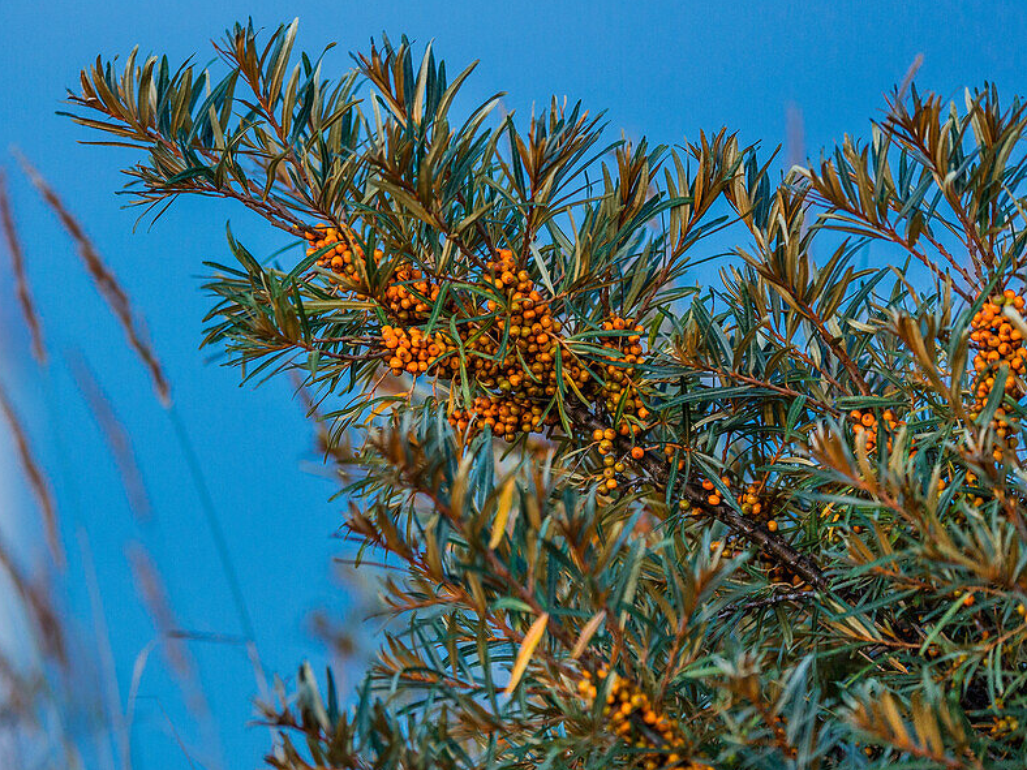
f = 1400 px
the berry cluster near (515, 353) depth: 23.3 inches.
